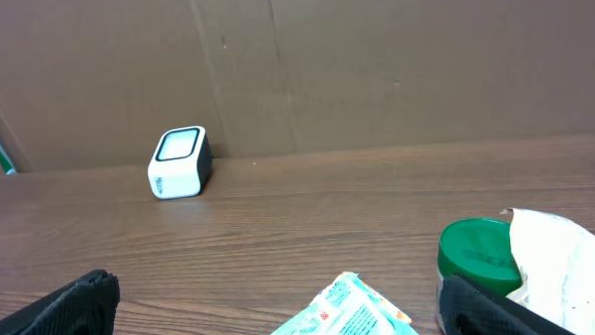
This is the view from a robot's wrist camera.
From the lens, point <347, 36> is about 54.2 cm away.
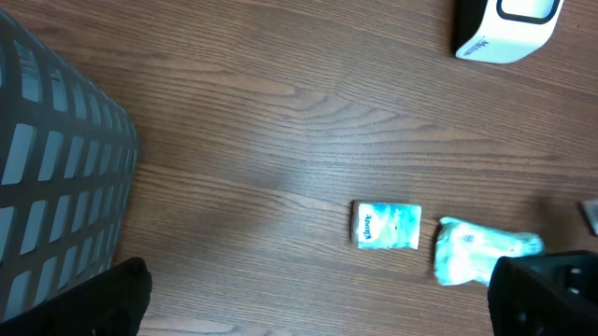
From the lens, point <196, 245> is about 34.2 cm away.
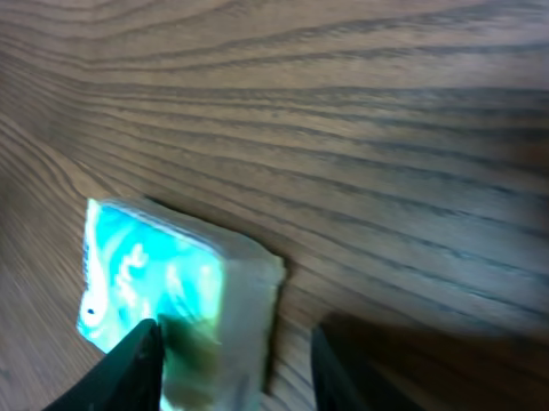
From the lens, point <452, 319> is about 8.6 cm away.
